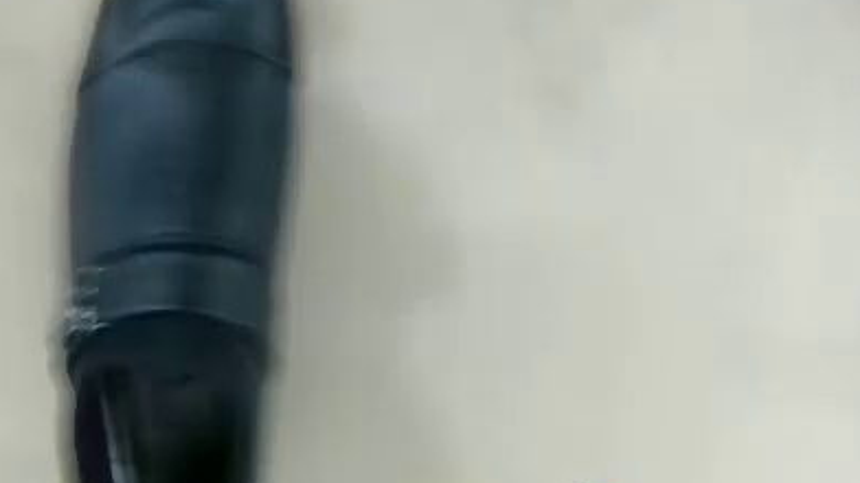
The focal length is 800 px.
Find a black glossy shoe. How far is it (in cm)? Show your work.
Position in the image: (183, 132)
Opposite edges: (72, 233), (275, 254)
Span in the image = √((275 - 72)² + (254 - 233)²) = 204 px
Real span ≈ 7.3 cm
Distance from the camera = focal length × real span / span in the image = 800 × 7.3 / 204 = 28.6 cm
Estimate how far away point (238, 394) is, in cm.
26.3
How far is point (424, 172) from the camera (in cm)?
32.5
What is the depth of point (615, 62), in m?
0.313
